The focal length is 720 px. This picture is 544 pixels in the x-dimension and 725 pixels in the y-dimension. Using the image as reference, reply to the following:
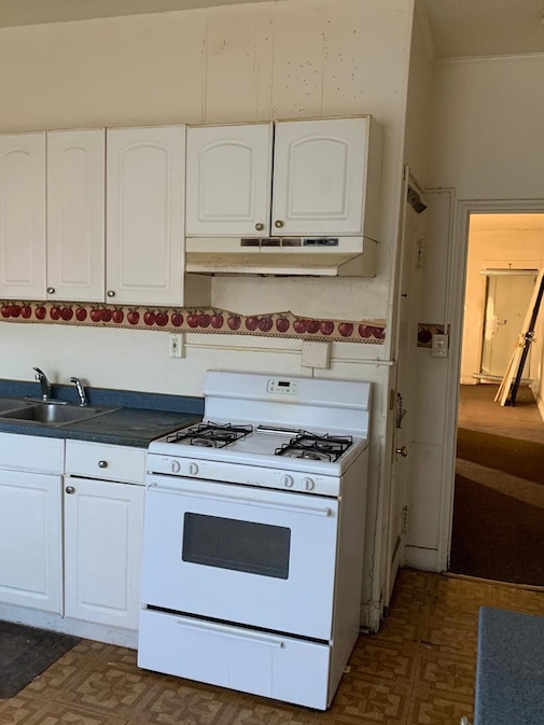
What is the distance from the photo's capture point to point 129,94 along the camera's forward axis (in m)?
3.27

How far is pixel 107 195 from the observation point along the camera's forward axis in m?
3.04

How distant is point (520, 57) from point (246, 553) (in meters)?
2.69

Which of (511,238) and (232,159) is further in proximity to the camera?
(511,238)

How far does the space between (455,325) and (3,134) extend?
2.36 m

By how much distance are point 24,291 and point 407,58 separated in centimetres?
191

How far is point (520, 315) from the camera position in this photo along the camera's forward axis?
1063 centimetres

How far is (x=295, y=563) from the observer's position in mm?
2489

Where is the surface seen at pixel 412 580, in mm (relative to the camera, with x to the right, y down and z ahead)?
(715, 1113, 3715)

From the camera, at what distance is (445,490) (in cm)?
382

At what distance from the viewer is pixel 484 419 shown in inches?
327

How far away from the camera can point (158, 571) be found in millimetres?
2664

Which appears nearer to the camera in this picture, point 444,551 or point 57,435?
point 57,435

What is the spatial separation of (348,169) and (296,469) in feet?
3.72

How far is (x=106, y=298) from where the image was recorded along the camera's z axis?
3.09 m

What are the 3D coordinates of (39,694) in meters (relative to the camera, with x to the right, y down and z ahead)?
(-0.83, 1.18, 2.53)

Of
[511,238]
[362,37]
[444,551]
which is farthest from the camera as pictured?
[511,238]

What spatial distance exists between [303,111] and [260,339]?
99 cm

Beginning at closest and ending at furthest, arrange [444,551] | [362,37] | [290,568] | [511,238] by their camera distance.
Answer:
[290,568], [362,37], [444,551], [511,238]

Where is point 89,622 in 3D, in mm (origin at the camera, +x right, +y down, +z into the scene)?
(-741, 1057, 2909)

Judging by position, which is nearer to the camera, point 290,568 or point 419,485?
point 290,568

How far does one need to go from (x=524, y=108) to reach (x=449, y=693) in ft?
8.78

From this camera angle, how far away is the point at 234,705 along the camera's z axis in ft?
8.35
